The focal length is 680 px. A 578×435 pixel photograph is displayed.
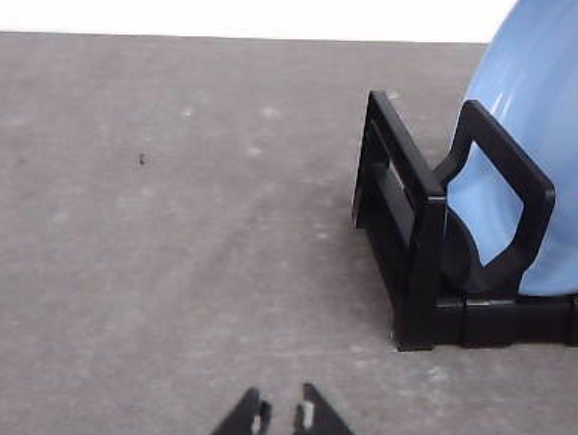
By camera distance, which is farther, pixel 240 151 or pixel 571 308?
pixel 240 151

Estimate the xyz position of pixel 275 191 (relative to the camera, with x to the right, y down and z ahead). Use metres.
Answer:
(-0.009, -0.017, 0.434)

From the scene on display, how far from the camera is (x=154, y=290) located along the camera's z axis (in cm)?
33.7

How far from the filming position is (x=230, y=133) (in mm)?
505

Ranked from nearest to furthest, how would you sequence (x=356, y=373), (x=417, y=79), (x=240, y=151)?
(x=356, y=373), (x=240, y=151), (x=417, y=79)

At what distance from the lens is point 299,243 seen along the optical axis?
38.2 cm

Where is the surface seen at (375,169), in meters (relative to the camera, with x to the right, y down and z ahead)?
(0.047, -0.026, 0.377)

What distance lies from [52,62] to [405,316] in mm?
443

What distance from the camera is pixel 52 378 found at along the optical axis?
0.282 m

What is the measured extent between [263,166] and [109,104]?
0.154 m

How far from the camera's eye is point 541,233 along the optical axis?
0.294 metres

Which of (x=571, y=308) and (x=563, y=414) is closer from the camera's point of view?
(x=563, y=414)

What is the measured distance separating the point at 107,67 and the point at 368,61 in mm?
245

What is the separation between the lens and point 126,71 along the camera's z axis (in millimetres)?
607

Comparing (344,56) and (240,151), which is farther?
(344,56)

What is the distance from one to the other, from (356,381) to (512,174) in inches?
4.64

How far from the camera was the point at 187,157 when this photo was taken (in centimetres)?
46.8

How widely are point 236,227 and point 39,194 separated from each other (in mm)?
122

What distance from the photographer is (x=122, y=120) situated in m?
0.516

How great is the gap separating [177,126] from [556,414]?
1.097ft

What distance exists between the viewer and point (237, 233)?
38.7 centimetres

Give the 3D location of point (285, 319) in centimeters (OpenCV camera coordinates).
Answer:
(-0.1, 4.9, 32.4)

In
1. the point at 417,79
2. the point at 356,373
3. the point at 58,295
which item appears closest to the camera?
the point at 356,373
